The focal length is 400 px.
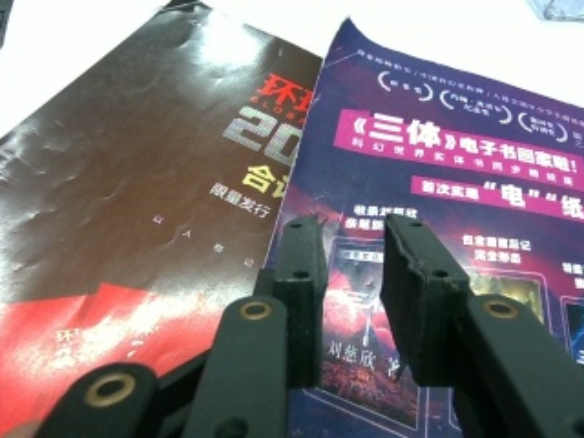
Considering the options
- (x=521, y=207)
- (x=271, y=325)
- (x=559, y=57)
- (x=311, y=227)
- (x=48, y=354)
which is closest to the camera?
(x=271, y=325)

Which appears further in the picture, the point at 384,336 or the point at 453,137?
the point at 453,137

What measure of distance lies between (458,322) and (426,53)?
0.21m

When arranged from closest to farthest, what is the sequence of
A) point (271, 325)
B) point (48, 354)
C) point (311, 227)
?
point (271, 325) → point (311, 227) → point (48, 354)

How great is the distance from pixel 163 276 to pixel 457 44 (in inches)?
8.77

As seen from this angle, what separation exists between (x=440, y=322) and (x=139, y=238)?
0.11 metres

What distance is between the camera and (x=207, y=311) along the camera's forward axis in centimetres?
13.7

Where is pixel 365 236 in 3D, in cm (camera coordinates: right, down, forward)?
(2.9, 0.7, 15.4)

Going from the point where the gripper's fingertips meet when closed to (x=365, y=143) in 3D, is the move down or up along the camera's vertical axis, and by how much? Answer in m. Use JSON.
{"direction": "up", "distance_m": 0.042}

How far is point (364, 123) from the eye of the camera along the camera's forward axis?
183 mm

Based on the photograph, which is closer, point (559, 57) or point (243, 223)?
point (243, 223)

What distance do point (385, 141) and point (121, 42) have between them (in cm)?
13.4

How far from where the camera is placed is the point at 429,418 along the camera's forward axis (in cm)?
12.1

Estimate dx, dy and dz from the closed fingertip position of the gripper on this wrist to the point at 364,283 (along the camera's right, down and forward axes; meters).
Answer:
(0.008, 0.016, 0.028)

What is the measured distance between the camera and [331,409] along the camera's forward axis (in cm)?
12.2

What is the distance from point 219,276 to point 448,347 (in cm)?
8.9

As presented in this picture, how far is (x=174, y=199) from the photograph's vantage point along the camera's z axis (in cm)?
15.7

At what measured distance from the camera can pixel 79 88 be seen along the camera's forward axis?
0.18 metres

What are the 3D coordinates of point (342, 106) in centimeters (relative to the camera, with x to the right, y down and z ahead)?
(2.4, -5.3, 18.6)

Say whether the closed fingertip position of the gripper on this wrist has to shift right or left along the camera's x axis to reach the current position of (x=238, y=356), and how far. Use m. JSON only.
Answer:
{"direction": "left", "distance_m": 0.026}

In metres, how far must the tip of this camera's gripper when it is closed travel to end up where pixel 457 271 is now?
0.04

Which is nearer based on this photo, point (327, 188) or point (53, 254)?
point (53, 254)

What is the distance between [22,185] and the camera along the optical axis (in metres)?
0.15

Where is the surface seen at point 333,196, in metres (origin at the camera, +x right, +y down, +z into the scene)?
(0.017, -0.009, 0.162)

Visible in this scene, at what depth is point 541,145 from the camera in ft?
0.63

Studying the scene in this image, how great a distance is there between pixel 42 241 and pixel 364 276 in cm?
11.2

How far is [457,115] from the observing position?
0.20 m
